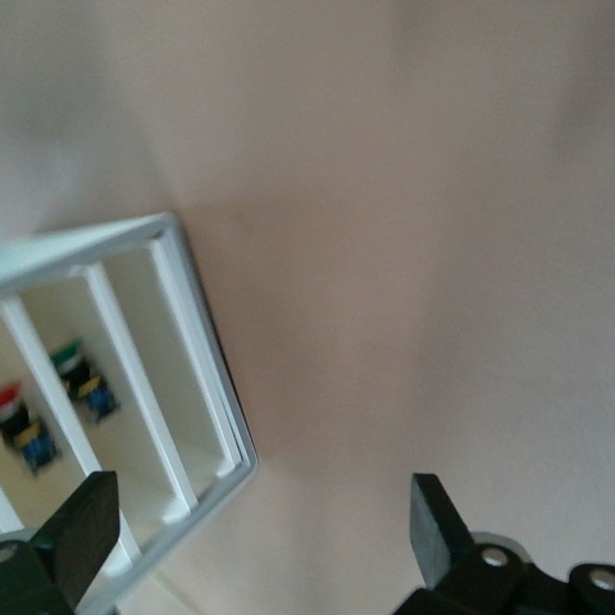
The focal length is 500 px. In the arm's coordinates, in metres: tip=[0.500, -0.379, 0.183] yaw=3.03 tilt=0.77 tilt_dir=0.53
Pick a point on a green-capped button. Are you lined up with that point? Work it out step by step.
Green-capped button: at (69, 360)
Where the gripper would land if lowered straight down: (473, 289)
Error right in the image ≈ -0.335 m
Error up in the image ≈ -0.136 m
Image right, in the arm's axes = (cos(yaw), sin(yaw)) = (cos(3.03), sin(3.03)) = (-0.994, 0.111)
Image up, in the arm's axes = (-sin(yaw), cos(yaw)) = (-0.111, -0.994)
Move = error right * image right + error up * image up = -0.335 * (-0.994, 0.111) + (-0.136) * (-0.111, -0.994) = (0.348, 0.098) m
Goal = tip + move = (0.500, -0.379) + (0.348, 0.098) = (0.848, -0.281) m
Distance to move = sqrt(0.348^2 + 0.098^2) = 0.362 m
Lined up (within 0.02 m)? 0.362 >= 0.02, so no
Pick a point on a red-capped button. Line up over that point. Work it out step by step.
Red-capped button: at (3, 408)
Where the gripper would land if lowered straight down: (473, 289)
Error right in the image ≈ -0.322 m
Error up in the image ≈ -0.139 m
Image right, in the arm's axes = (cos(yaw), sin(yaw)) = (cos(3.03), sin(3.03)) = (-0.994, 0.111)
Image up, in the arm's axes = (-sin(yaw), cos(yaw)) = (-0.111, -0.994)
Move = error right * image right + error up * image up = -0.322 * (-0.994, 0.111) + (-0.139) * (-0.111, -0.994) = (0.335, 0.102) m
Goal = tip + move = (0.500, -0.379) + (0.335, 0.102) = (0.835, -0.277) m
Distance to move = sqrt(0.335^2 + 0.102^2) = 0.350 m
Already lined up (within 0.02 m)? 0.350 >= 0.02, so no
